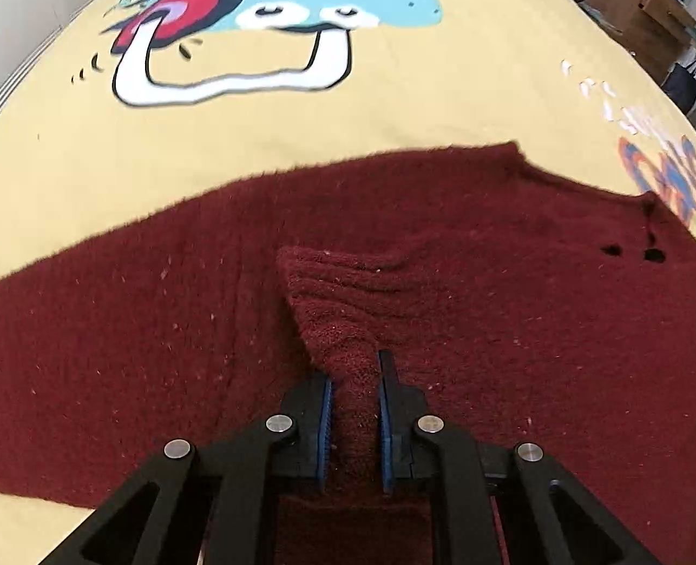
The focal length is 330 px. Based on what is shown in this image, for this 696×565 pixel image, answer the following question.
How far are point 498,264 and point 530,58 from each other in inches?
13.04

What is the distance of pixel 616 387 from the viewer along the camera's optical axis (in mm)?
145

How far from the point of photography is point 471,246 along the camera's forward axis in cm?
16.1

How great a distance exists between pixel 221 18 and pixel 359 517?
458mm

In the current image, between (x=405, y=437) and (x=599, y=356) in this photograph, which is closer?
(x=405, y=437)

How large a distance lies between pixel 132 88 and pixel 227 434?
11.96 inches

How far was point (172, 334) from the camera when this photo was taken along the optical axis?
5.28 inches

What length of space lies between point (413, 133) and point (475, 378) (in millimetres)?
165

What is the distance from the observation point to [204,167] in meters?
0.190

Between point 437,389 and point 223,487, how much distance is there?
10.2 centimetres

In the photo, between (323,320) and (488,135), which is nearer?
(323,320)

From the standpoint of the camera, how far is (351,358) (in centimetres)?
11.8

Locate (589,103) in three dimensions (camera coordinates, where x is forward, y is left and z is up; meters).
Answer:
(0.272, -0.285, 0.208)

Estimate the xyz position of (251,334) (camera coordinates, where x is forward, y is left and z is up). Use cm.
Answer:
(13.6, 4.1, -2.2)

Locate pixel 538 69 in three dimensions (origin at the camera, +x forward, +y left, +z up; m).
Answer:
(0.282, -0.223, 0.247)

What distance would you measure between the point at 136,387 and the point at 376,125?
0.215 meters

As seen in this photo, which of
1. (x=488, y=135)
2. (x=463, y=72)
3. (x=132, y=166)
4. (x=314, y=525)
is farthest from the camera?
(x=463, y=72)

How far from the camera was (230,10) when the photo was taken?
0.936 feet

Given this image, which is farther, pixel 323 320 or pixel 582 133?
pixel 582 133

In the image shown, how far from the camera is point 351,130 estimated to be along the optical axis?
0.685ft

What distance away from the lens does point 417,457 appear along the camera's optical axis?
0.230 ft

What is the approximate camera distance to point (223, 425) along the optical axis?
121 millimetres

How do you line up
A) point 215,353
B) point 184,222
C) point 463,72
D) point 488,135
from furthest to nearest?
point 463,72 > point 488,135 > point 184,222 > point 215,353
